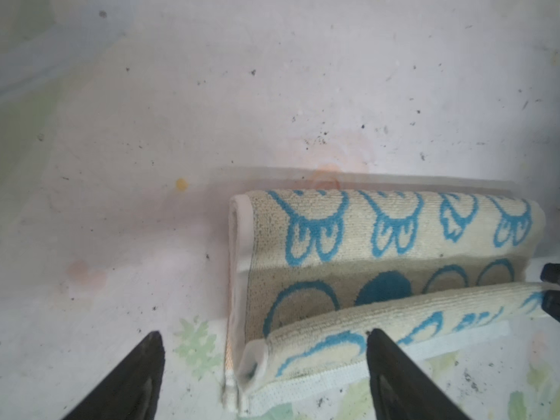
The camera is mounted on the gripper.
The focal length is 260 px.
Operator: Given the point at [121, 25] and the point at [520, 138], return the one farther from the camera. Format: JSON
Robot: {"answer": "point at [520, 138]"}
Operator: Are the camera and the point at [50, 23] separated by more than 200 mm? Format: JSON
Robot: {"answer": false}
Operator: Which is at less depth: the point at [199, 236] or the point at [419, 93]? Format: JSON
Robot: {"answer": "point at [199, 236]"}
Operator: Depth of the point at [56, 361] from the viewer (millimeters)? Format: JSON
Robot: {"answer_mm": 117}
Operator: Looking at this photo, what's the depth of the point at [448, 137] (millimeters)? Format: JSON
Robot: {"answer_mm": 205}
